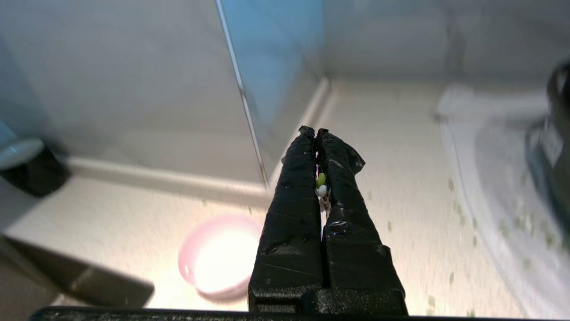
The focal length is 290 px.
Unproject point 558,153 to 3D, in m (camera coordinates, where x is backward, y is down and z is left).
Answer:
(-0.367, -0.016, -0.352)

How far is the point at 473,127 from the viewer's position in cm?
55.5

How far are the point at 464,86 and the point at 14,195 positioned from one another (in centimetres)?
99.7

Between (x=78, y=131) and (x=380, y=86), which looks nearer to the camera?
(x=78, y=131)

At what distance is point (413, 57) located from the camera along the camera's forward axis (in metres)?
0.65

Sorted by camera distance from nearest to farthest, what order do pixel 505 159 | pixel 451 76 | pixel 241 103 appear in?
1. pixel 241 103
2. pixel 505 159
3. pixel 451 76

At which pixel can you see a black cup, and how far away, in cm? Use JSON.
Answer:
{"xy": [31, 165], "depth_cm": 54.6}

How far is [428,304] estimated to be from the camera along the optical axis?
34.0 centimetres

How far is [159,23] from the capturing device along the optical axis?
0.33 meters

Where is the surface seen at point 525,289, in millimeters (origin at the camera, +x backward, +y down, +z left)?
(-333, 144, -281)

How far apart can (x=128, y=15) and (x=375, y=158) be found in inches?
17.38

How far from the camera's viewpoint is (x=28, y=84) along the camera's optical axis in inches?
19.50

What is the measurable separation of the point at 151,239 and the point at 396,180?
0.42m

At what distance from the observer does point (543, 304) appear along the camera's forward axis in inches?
12.56

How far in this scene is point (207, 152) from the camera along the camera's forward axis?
0.45 m

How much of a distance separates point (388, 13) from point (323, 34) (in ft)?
0.49

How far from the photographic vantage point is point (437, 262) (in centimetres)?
37.5

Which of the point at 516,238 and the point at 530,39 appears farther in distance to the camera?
the point at 530,39
